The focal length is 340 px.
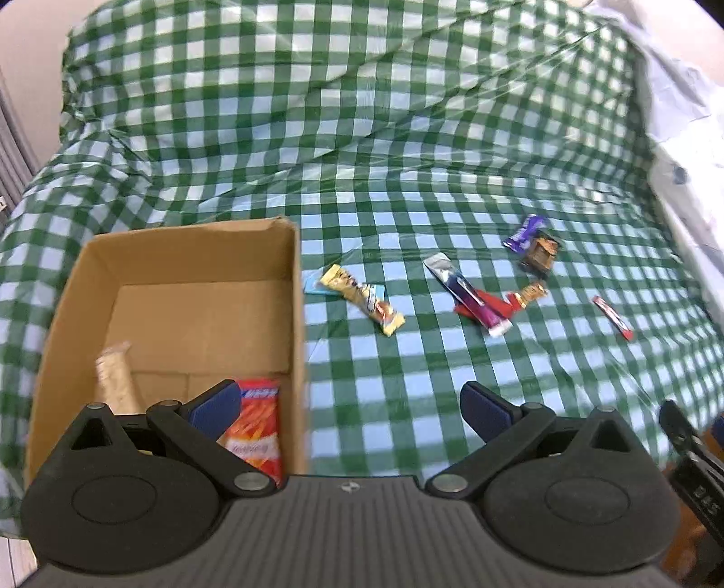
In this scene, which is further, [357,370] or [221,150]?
[221,150]

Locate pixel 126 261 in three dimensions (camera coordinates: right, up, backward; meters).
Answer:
(-0.298, 0.053, -0.368)

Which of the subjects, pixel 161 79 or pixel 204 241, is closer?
pixel 204 241

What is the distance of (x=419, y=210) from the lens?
1.832 feet

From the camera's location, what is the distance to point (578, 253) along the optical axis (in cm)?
52.8

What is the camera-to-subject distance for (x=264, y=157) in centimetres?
53.4

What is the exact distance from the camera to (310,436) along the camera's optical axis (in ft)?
1.156

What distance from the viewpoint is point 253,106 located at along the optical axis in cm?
48.2

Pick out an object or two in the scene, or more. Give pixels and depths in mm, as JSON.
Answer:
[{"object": "purple pack", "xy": [525, 233], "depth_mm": 518}, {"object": "beige packet", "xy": [116, 380], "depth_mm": 306}, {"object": "green checked cloth", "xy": [362, 135], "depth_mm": 530}, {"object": "orange-red snack pack", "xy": [256, 425], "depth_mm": 319}, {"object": "dark pack", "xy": [541, 253], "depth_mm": 504}, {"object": "red bar", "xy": [613, 316], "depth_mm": 453}]

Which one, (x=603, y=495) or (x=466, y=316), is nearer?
(x=603, y=495)

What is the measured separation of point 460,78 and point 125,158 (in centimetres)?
61.4

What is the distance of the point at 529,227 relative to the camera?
1.716 feet

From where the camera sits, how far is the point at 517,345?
1.396ft

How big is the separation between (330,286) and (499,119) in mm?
466

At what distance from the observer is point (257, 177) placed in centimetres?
53.8

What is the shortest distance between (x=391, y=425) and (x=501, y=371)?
0.537 feet

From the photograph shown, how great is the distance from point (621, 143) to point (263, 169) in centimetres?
84.1

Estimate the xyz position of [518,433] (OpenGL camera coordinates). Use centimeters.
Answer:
(4.4, -3.5, -7.6)
